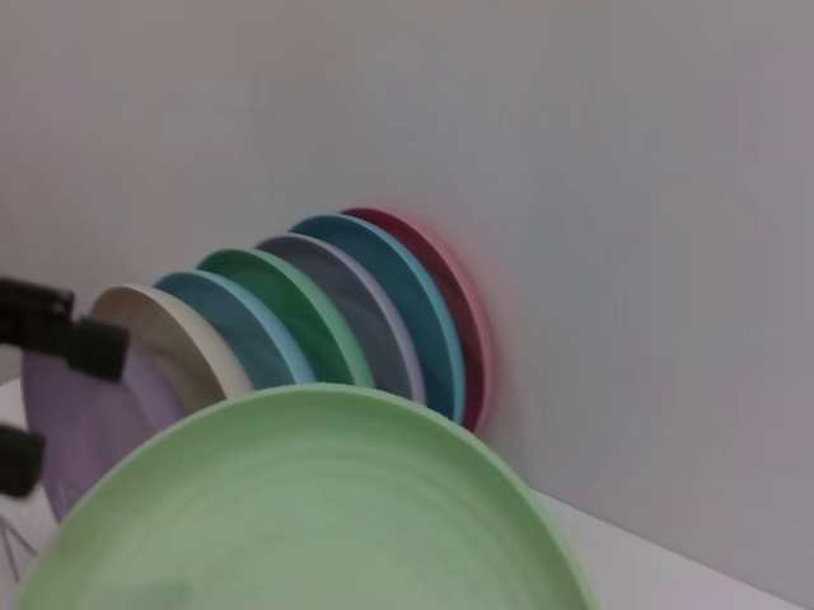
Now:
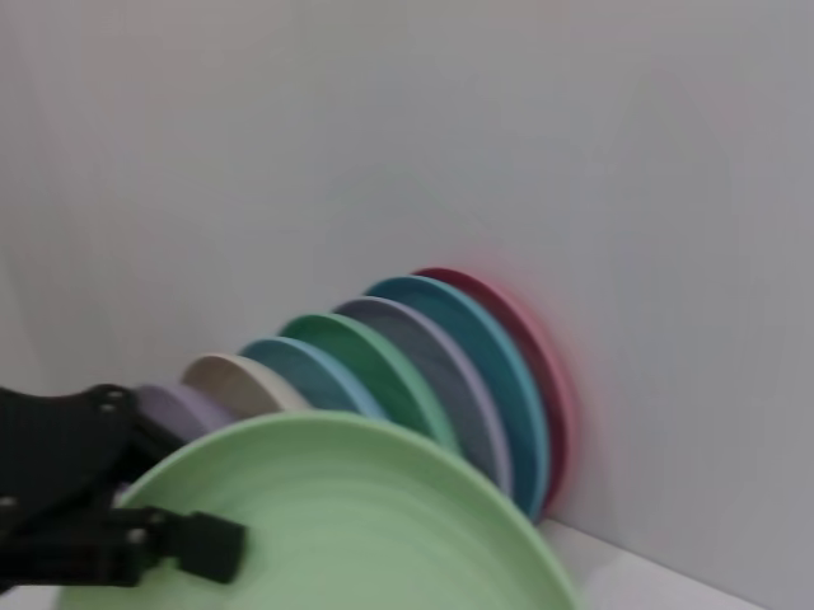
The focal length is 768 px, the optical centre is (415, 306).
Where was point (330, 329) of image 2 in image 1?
[250, 265]
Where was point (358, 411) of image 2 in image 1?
[273, 349]
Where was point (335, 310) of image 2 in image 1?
[257, 246]
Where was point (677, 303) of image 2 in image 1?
[590, 247]
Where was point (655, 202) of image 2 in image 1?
[574, 147]
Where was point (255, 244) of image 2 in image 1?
[178, 177]
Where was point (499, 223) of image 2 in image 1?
[424, 163]
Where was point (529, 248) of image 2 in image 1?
[453, 189]
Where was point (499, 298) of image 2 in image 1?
[422, 238]
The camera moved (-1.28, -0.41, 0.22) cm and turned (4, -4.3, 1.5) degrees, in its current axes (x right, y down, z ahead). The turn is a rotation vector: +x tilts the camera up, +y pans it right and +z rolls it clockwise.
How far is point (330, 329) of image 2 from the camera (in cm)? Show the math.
Match in image 1: (250, 265)
Lens distortion: small
With the camera's turn undone = (250, 265) rotated by (-4, 4.3, -1.5) degrees = (309, 322)
Shift in x = 309 - 330 = -21 px
Pixels from centre = 309 - 415 = -106 px
Depth = (focal length · move right - pixels from centre · move ahead) / shift = (768 · (-1.28) - (-106) · 0.22) / (-21) = (-983.04 - (-23.32)) / (-21) = -959.72 / (-21) = 45.7 cm
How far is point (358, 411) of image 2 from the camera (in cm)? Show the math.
Match in image 1: (273, 349)
Lens distortion: small
With the camera's turn undone = (273, 349) rotated by (-4, 4.3, -1.5) degrees = (333, 405)
Shift in x = 333 - 358 = -25 px
Pixels from centre = 333 - 415 = -82 px
Depth = (focal length · move right - pixels from centre · move ahead) / shift = (768 · (-1.28) - (-82) · 0.22) / (-25) = (-983.04 - (-18.04)) / (-25) = -965 / (-25) = 38.6 cm
